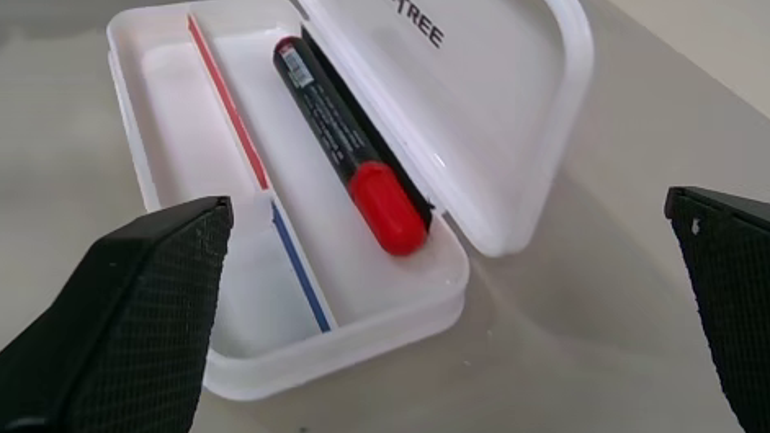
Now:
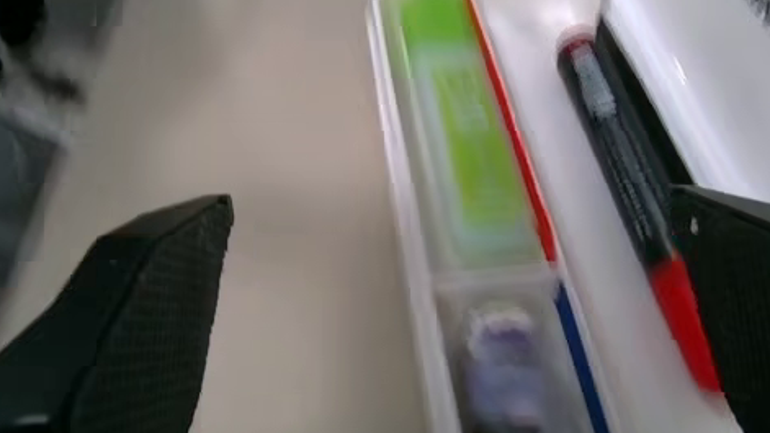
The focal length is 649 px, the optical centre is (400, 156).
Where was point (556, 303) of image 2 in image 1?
[272, 218]
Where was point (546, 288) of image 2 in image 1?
[264, 210]
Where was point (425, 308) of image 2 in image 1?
hidden
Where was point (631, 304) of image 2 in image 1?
[337, 213]
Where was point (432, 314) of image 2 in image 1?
hidden
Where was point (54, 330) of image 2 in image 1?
on the gripper
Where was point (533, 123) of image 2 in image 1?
[256, 106]
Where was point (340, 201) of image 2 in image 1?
[94, 181]
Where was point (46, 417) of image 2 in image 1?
on the gripper
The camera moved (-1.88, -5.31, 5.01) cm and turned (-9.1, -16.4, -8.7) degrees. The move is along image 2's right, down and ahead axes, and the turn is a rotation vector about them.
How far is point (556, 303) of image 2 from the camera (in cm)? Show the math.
Match in image 1: (272, 218)
Lens distortion: small
Corrected for the turn = (272, 218) rotated by (9.1, 16.4, 8.7) degrees = (459, 109)
Parallax in y = 109 - 303 = -194 px
Pixels from centre = 109 - 156 = -47 px
Depth = (focal length × move down - pixels from centre × move ahead) / parallax = (649 × (-5.31) - (-47) × 5.01) / (-194) = (-3446.19 - (-235.47)) / (-194) = -3210.72 / (-194) = 16.6 cm
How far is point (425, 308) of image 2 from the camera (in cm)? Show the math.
Match in image 1: hidden, so can't triangulate
Depth ≈ 15.0 cm
